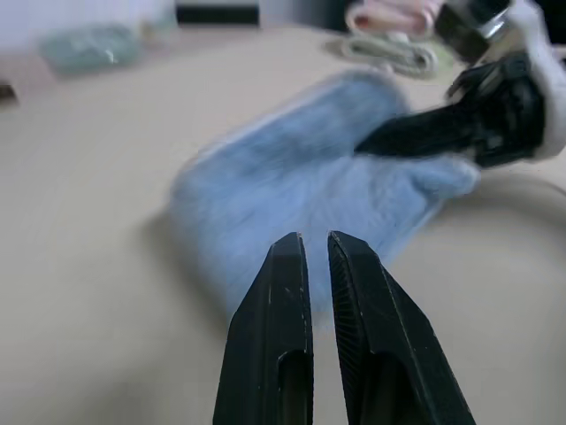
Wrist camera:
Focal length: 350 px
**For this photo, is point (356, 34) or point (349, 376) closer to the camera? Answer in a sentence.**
Of point (349, 376) and point (356, 34), the one nearer the lens is point (349, 376).

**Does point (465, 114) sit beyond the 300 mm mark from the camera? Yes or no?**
no

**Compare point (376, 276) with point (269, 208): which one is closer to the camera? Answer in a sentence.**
Comparing point (376, 276) with point (269, 208), the nearer to the camera is point (376, 276).

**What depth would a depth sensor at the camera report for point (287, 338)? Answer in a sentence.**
Point (287, 338) is at a depth of 59 mm.

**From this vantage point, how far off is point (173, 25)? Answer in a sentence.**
Relative to the camera, point (173, 25) sits at a depth of 742 mm.

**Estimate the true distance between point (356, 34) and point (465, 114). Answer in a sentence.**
The direct distance between point (356, 34) and point (465, 114) works out to 410 mm.

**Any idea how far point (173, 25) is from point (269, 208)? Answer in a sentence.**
The actual distance between point (173, 25) and point (269, 208) is close to 722 mm.

